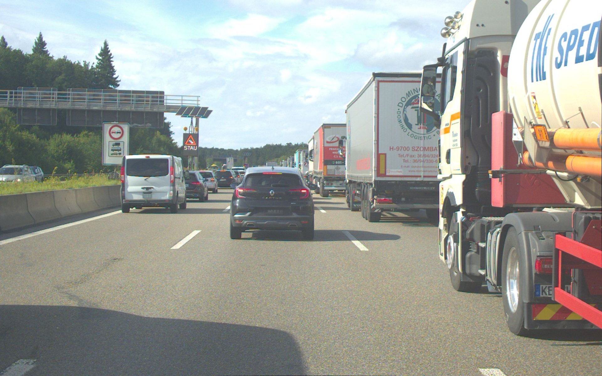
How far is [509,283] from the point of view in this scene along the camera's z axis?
403 inches

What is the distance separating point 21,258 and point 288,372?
34.8 ft

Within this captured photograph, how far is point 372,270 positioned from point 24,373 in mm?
8598

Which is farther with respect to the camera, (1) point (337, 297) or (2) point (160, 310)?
(1) point (337, 297)

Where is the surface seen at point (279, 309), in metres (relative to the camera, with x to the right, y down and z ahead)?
(-0.21, 1.34, 11.59)

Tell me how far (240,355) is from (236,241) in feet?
44.0

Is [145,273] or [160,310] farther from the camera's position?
[145,273]

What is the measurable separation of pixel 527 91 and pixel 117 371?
15.1ft

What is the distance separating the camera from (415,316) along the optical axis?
36.5 feet

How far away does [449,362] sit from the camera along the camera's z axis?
8515mm

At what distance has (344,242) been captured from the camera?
21.8 m

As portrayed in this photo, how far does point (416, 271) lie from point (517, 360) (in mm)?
7234

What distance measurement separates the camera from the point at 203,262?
17.2 m

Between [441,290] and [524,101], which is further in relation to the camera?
[441,290]

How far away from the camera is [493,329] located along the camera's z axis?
33.2 feet

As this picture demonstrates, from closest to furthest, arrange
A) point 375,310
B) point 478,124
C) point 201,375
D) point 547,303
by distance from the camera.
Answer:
point 201,375, point 547,303, point 375,310, point 478,124

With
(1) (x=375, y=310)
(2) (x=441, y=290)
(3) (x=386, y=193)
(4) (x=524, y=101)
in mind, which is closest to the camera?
(4) (x=524, y=101)

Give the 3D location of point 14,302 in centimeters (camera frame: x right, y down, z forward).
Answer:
(-320, 133, 1211)

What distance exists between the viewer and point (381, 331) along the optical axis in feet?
33.3

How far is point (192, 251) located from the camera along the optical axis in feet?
63.2

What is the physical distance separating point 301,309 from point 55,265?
632 cm

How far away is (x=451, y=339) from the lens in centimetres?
962

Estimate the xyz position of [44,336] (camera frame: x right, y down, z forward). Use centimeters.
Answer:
(-231, 137, 972)
